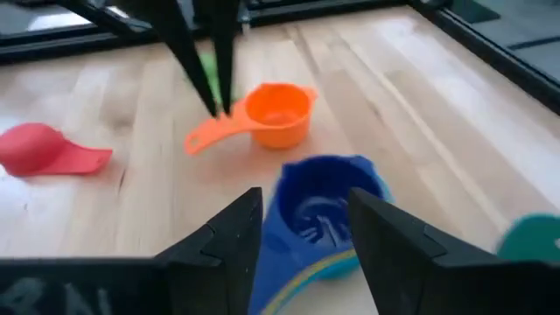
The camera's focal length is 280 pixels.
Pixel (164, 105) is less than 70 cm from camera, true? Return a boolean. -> True
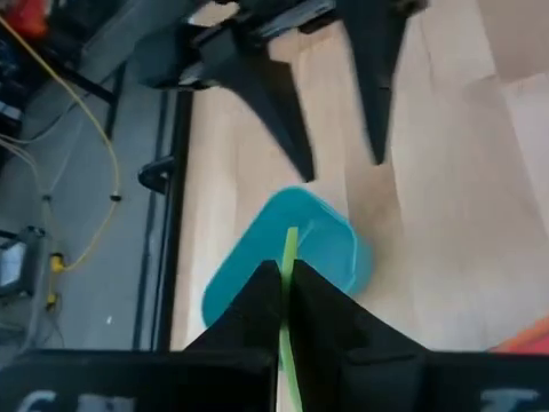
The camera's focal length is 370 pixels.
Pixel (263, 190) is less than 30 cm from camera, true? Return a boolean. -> False
